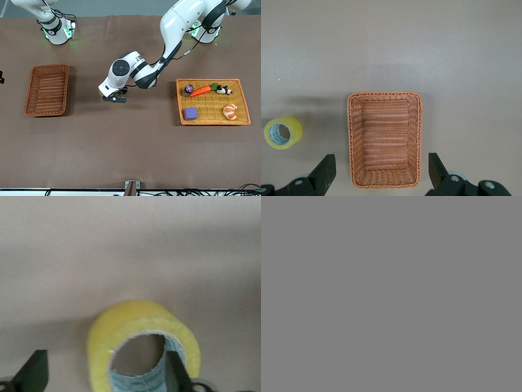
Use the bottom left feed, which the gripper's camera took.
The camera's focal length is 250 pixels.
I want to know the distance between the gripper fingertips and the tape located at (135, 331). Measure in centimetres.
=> Around 6 centimetres to the tape located at (135, 331).
